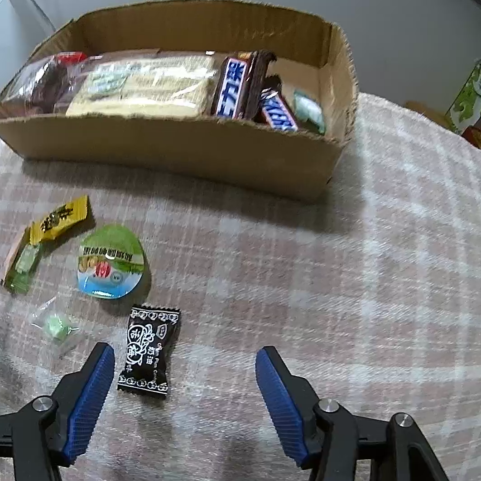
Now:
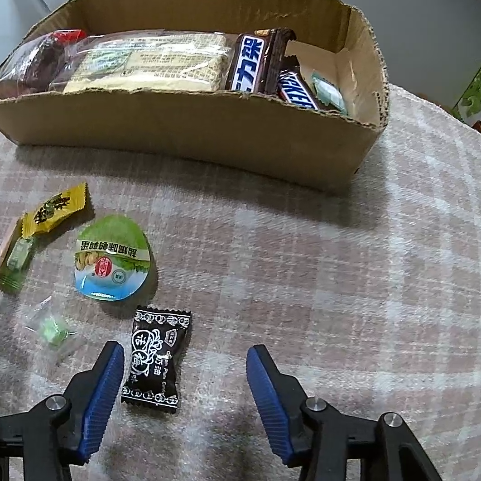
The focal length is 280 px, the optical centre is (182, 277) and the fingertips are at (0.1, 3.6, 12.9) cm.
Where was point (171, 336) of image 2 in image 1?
[162, 330]
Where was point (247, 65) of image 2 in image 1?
[231, 88]
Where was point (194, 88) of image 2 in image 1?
[181, 113]
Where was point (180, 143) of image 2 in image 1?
[171, 161]
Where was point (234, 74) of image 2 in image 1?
[219, 96]
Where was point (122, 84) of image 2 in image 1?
[118, 108]
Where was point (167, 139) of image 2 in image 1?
[159, 158]
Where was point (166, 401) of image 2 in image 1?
[157, 388]
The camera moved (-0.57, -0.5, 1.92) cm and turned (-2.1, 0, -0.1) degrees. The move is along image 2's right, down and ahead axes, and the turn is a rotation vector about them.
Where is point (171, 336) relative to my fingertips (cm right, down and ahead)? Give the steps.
In image 1: (162, 330)
Lens distortion: small
Without the rotation = (162, 330) rotated by (2.1, 0, 0.1) degrees = (162, 319)
Disparity in y = 319 - 336 = -17 px
Pixels from centre = 319 - 277 = 42 px
Depth = (focal length * move down - pixels from centre * move ahead) / disparity = (280 * (-0.5) - 42 * 1.92) / (-17) = (-140 - 80.64) / (-17) = -220.64 / (-17) = 13.0 cm
Right of the camera = (x - centre x) * depth / focal length = (171 - 182) * 13.0 / 280 = -0.5 cm
Down from the camera = (y - centre y) * depth / focal length = (336 - 277) * 13.0 / 280 = 2.7 cm
From the fingertips = (right, down, depth) - fingertips = (-0.5, 2.7, 13.0) - (0.1, 3.6, 12.9) = (-0.6, -0.9, 0.1) cm
Between the fingers? yes
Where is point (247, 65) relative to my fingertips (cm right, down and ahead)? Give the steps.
In image 1: (231, 88)
Lens distortion: too large to triangulate
Depth ≈ 12.2 cm
Right of the camera ≈ 3.7 cm
Down from the camera ≈ -12.1 cm
From the fingertips = (right, down, depth) - fingertips = (3.7, -12.1, 12.2) - (0.1, 3.6, 12.9) = (3.6, -15.7, -0.7) cm
Between the fingers? no
